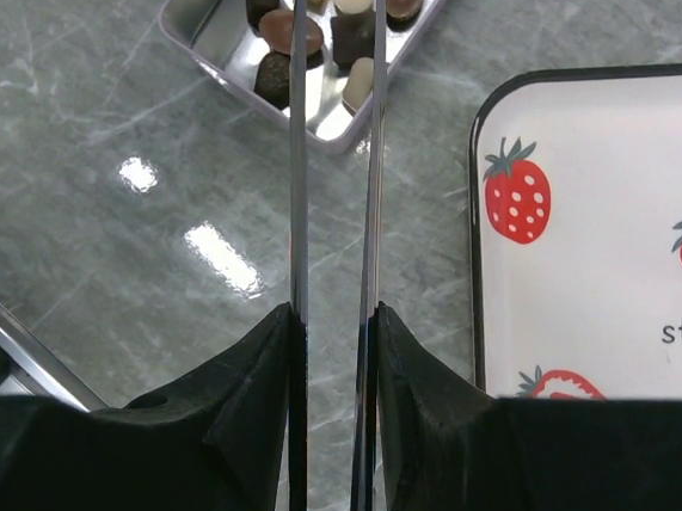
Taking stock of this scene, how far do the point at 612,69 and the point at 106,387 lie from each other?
0.368m

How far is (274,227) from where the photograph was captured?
29.7cm

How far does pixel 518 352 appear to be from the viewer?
11.58 inches

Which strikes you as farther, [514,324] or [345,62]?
[514,324]

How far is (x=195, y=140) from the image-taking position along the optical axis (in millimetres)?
294

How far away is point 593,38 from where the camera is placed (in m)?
0.282

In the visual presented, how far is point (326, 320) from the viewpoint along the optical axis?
300 mm

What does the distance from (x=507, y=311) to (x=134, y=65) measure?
278 millimetres

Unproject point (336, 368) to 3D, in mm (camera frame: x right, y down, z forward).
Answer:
(-3, 73, 302)

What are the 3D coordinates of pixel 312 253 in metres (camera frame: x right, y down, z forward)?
(-0.018, -0.001, 0.297)

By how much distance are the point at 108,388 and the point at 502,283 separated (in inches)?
10.37

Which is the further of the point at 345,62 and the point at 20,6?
the point at 20,6

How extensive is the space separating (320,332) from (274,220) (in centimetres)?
7.7

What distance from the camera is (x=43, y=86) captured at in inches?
11.63

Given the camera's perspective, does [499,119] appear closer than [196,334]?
Yes

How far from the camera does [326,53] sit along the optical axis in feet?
0.920

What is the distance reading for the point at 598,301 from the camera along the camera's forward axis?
0.291 metres

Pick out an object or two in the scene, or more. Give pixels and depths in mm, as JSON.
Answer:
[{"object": "tin", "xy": [198, 34], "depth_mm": 286}]
